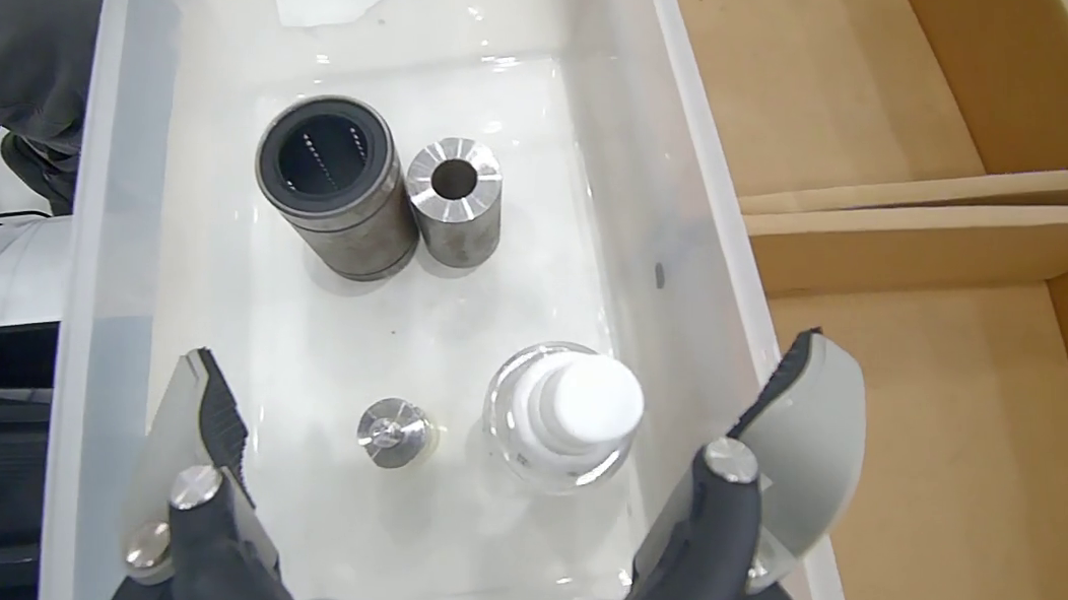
The direct distance between the small steel stud near (393, 430) and the steel bushing near (455, 199) works out to 100 mm.
The real width of the small steel stud is roughly 25 mm.
Along the camera's viewing axis, the steel bushing is 209 mm out.
The estimated depth of the small steel stud from the camera is 172 mm.
